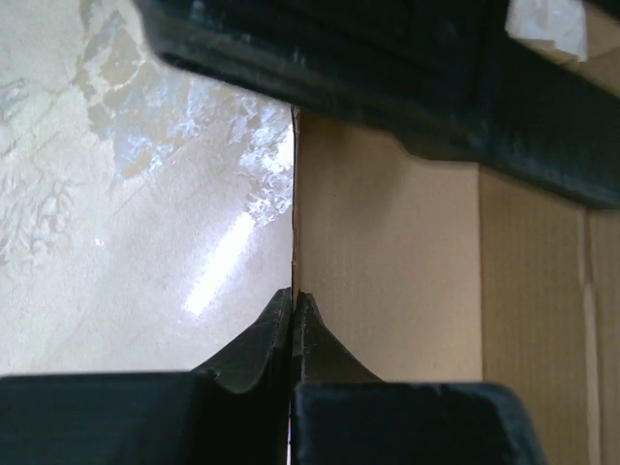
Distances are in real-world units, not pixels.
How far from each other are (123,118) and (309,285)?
0.147 metres

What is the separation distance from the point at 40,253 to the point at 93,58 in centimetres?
12.2

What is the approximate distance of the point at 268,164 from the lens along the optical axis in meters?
0.216

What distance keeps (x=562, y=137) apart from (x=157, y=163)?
0.206m

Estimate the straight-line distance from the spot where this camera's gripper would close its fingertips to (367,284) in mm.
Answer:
39

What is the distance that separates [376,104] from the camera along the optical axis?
53 mm

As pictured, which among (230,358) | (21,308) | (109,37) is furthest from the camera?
(21,308)

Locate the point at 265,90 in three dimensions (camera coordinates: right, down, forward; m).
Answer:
(-0.008, -0.023, 0.061)

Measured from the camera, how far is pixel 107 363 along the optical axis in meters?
0.241

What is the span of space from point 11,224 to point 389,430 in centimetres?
27.9

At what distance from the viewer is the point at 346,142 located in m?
0.173

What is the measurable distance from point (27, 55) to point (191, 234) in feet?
0.450

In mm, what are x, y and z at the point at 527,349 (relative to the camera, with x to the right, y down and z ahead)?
(85, 46, 151)

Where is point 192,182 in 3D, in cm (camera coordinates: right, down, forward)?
(-7.2, -3.1, 22.0)

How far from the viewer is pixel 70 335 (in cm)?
23.9

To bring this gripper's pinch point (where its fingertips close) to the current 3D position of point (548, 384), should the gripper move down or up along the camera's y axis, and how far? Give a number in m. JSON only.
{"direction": "down", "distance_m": 0.032}

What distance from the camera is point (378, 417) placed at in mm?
31

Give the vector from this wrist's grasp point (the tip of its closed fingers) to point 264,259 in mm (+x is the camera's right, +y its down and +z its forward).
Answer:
(-22, -10, 76)

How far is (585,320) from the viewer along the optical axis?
13.0cm

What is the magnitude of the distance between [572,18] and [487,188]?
112 mm

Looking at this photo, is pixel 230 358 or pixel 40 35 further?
pixel 40 35

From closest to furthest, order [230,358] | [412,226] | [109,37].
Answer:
1. [230,358]
2. [412,226]
3. [109,37]

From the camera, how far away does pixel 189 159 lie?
0.714ft

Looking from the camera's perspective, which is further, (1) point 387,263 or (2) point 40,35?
(2) point 40,35

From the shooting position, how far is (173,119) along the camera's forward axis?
0.704ft

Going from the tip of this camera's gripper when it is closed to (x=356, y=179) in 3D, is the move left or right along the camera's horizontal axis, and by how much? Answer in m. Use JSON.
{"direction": "right", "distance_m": 0.026}

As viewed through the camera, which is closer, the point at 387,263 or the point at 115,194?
the point at 387,263
